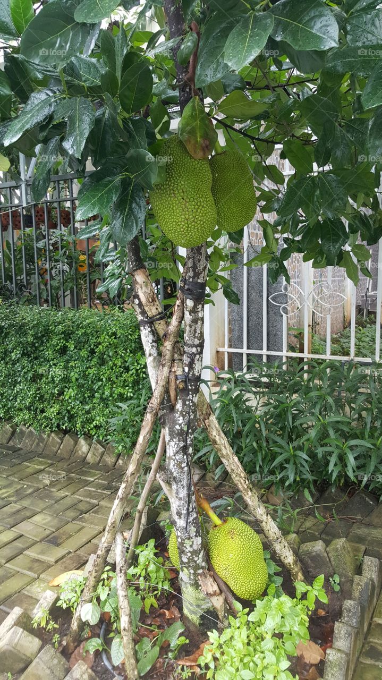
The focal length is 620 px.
What's the physical length of the decorative scroll ironwork at (313,298)? A rough figure will do.

around 1ft

Find the distance between the metal fence bar at (245,297) and the decorative scroll ironwork at (313,298). A rough figure will do.

around 1ft

Determine whether the metal fence bar at (245,297) is narrower than 0.1ft. Answer yes or no.

yes

